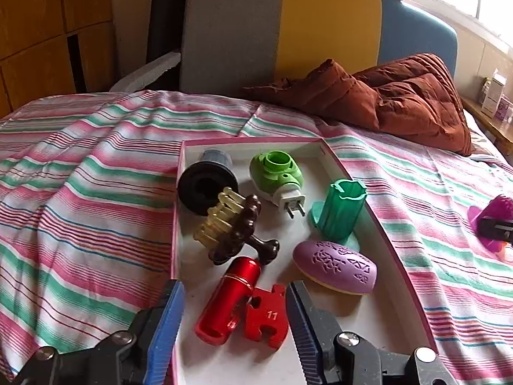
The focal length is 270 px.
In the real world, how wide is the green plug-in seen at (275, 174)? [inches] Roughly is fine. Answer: approximately 2 inches
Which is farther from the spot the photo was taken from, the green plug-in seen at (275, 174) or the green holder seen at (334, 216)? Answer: the green plug-in
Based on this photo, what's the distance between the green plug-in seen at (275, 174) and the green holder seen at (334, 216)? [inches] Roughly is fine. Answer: approximately 3 inches
